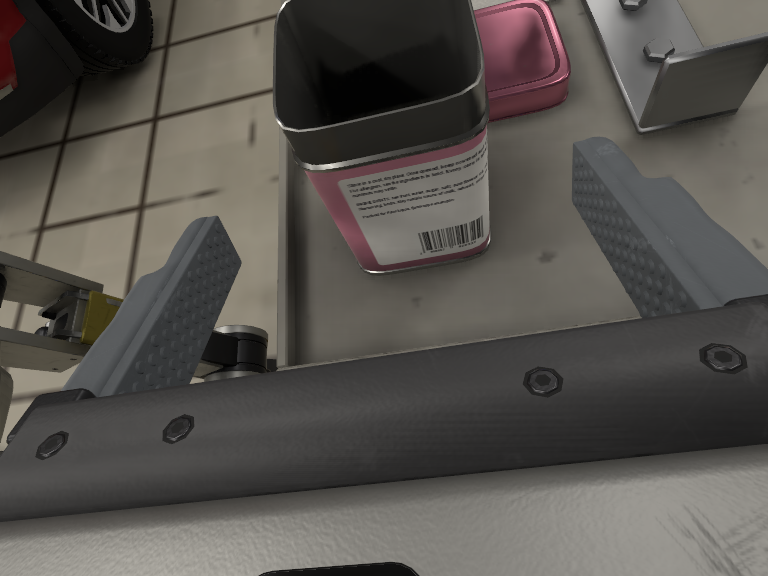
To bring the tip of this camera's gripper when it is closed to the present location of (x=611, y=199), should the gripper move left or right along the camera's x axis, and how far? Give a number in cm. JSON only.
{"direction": "right", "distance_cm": 5.2}

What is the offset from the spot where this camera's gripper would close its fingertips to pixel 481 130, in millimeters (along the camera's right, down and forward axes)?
(32, -30, 14)

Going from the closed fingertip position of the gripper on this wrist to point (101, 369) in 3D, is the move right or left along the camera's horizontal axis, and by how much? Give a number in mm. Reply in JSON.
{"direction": "left", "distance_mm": 64}

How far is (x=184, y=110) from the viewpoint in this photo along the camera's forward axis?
1.773 metres

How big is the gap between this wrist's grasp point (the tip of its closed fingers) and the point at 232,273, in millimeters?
57

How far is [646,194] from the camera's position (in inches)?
4.15

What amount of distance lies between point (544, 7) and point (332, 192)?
20.2cm

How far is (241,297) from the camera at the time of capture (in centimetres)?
138.7

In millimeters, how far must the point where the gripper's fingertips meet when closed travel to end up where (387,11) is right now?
101

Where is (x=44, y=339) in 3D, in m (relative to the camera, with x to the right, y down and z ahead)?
(-0.382, 0.058, 0.529)

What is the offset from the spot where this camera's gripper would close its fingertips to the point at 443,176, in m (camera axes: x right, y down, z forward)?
(0.021, -0.018, 0.032)

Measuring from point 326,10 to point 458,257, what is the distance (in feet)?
0.419

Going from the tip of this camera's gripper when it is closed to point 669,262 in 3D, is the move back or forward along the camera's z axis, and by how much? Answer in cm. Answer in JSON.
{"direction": "back", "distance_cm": 6.2}

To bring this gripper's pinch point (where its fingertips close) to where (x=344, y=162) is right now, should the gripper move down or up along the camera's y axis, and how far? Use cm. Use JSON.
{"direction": "up", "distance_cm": 2.0}

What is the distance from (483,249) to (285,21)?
138mm

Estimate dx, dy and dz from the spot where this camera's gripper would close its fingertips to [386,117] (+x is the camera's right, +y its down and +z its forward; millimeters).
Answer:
(-2, -30, 2)

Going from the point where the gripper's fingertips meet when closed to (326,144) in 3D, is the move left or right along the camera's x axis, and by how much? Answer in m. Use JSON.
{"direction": "left", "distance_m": 0.022}

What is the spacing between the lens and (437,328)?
0.238 m

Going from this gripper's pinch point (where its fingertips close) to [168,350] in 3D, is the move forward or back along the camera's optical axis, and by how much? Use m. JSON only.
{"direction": "back", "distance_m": 0.035}

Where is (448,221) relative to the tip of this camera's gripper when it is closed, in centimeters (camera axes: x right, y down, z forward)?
(2.7, -0.4, 6.2)
